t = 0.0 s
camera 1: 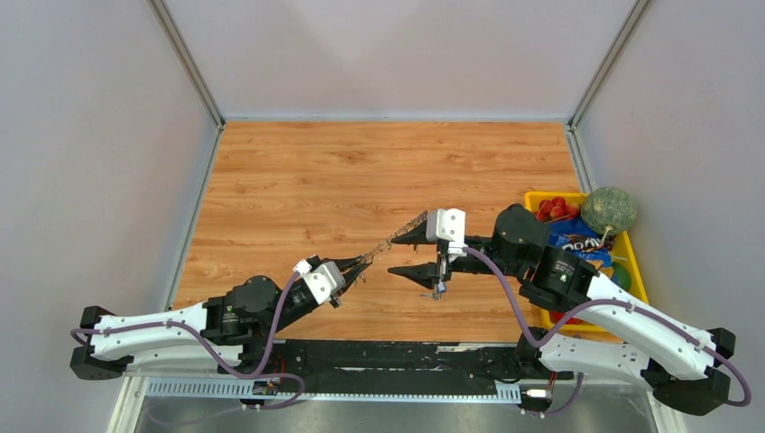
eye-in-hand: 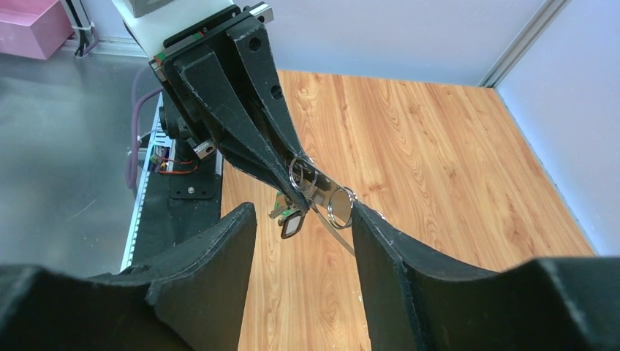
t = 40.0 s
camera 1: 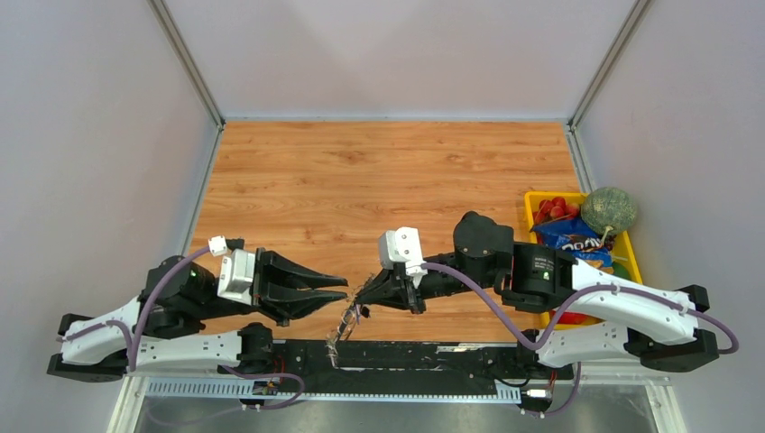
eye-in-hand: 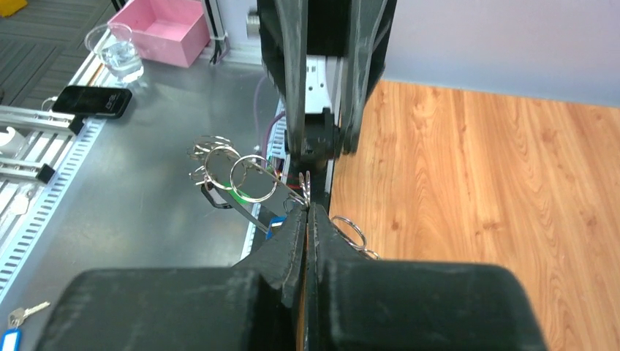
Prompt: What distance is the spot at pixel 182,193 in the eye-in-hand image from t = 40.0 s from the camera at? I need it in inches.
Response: I'd say 21.9 inches.

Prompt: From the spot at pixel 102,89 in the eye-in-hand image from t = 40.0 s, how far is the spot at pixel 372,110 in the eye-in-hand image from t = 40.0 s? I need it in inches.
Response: My estimate is 22.5 inches.

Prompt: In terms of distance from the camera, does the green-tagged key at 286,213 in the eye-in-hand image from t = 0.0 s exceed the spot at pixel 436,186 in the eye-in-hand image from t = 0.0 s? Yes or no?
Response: no

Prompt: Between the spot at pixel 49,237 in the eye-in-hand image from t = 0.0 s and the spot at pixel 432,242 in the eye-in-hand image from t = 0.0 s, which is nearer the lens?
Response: The nearer one is the spot at pixel 49,237 in the eye-in-hand image from t = 0.0 s.

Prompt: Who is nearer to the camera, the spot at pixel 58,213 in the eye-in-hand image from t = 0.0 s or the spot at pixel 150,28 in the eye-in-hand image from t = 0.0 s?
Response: the spot at pixel 150,28 in the eye-in-hand image from t = 0.0 s

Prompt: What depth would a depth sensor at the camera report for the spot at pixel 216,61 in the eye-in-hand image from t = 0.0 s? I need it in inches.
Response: Around 6.6 inches.

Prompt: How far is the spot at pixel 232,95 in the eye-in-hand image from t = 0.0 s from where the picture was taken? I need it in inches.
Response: It's 7.2 inches away.

